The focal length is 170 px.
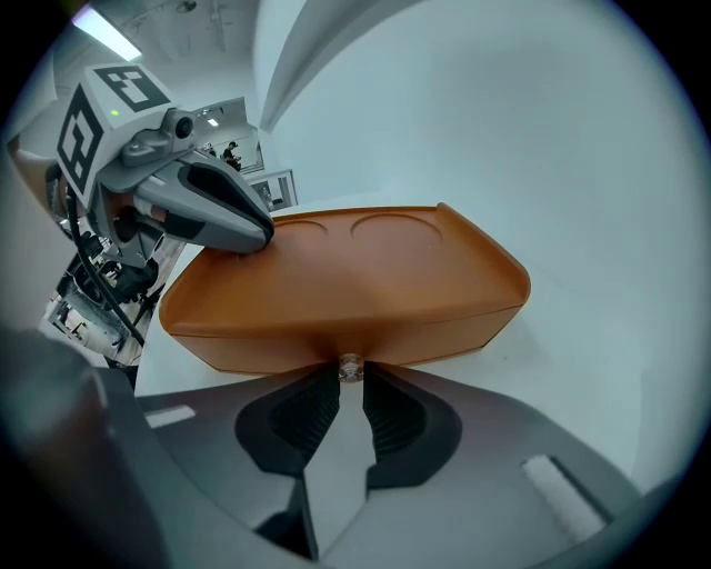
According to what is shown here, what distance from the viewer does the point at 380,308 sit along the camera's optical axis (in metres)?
0.096

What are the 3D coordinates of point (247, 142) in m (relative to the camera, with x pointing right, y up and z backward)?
(-2.780, 3.582, -3.094)

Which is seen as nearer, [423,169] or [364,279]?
[364,279]

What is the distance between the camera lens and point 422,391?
6.4 centimetres

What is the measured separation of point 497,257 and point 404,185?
45.8 centimetres

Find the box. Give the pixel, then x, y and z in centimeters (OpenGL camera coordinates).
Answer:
(356, 279), at (0.0, 0.2, -10.8)

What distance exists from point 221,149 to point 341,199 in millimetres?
4409

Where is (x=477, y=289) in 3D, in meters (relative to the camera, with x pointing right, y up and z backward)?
(0.085, -0.005, -0.102)

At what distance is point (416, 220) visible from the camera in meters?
0.149

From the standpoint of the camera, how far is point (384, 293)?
0.101 m

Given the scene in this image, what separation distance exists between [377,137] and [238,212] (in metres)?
0.585

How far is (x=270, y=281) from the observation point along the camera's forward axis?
10.9cm

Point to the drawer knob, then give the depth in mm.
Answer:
(350,368), 100 mm

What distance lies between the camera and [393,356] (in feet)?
0.374

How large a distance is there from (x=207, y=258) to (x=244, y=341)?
0.308 ft

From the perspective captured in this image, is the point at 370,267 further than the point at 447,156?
No

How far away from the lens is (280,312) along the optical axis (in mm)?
96

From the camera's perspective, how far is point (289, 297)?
0.102 metres

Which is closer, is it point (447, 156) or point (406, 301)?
point (406, 301)
